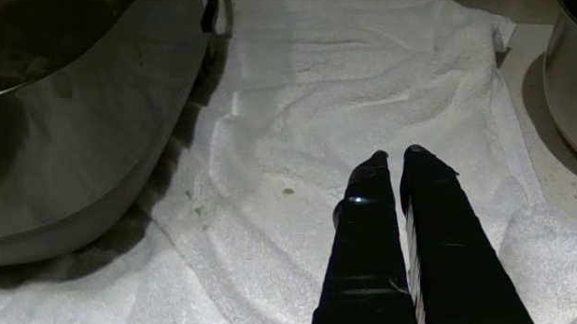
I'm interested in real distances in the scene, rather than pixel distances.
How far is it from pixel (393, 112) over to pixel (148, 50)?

21.0 cm

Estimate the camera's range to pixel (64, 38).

31.9 cm

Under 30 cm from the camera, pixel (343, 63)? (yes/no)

no

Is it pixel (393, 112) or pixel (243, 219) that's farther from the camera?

pixel (393, 112)

